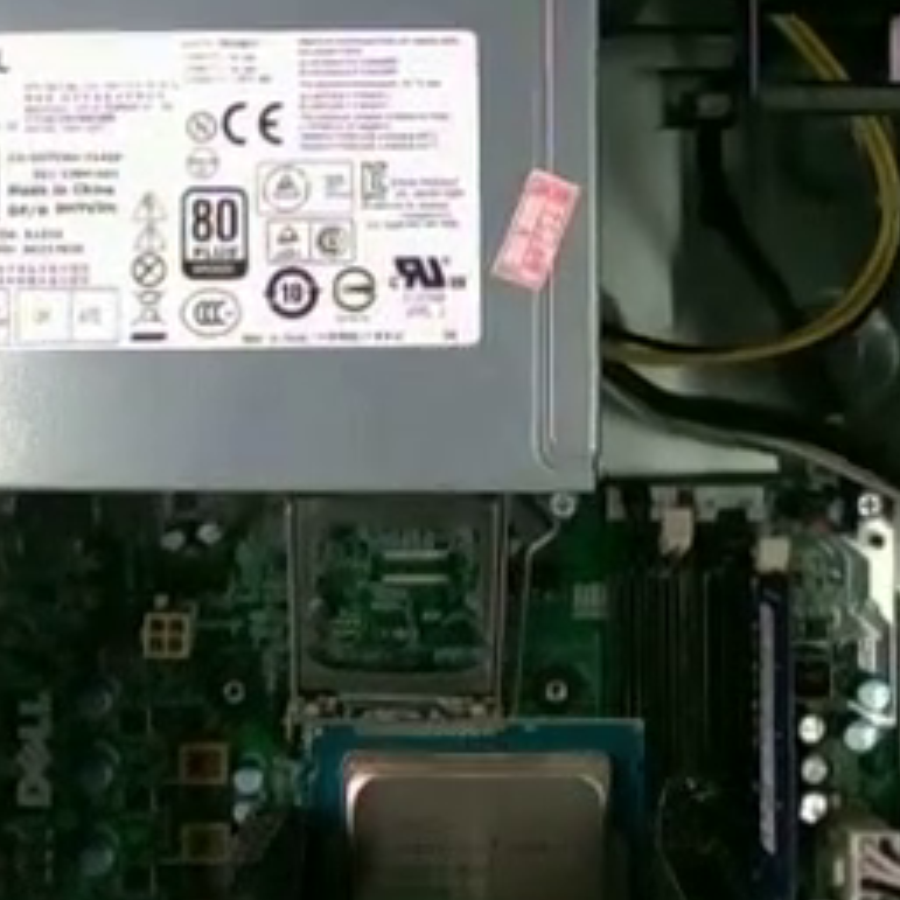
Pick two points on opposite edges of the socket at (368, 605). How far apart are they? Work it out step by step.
Real size ≈ 4.9 cm
Edges: (292, 605), (502, 605)
Size in the image = 502 - 292 = 210 px
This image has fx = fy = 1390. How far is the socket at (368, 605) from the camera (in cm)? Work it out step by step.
Distance from the camera = focal length · real size / size in the image = 1390 · 4.9 / 210 = 32.4 cm
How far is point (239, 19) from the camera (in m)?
0.186
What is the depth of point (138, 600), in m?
0.323
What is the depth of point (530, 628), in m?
0.324
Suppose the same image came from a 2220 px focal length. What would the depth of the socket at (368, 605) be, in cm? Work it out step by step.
Distance from the camera = focal length · real size / size in the image = 2220 · 4.9 / 210 = 51.8 cm
